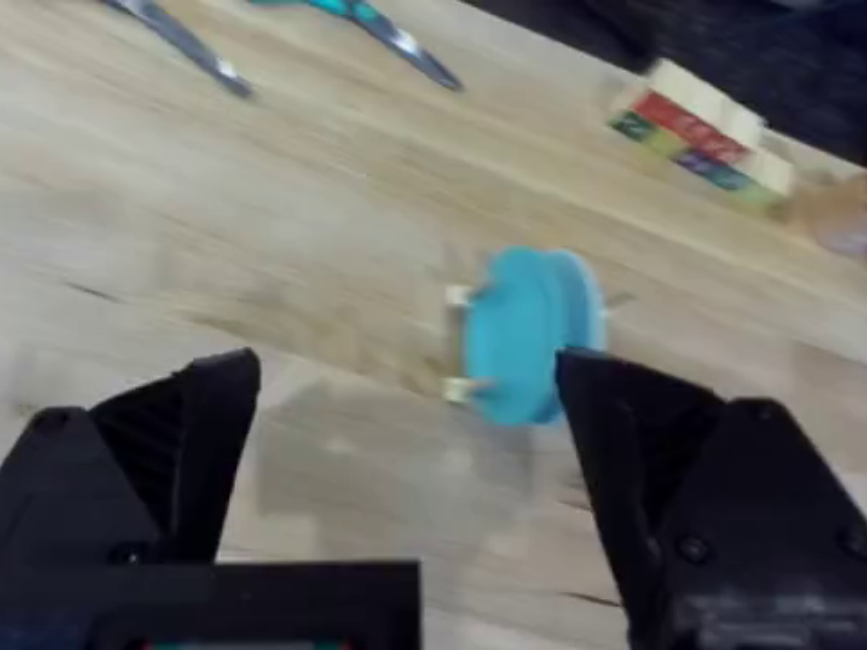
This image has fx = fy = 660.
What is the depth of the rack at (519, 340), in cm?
40.3
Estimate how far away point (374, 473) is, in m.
0.454
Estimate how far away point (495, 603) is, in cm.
45.5
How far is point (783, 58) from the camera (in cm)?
173.7
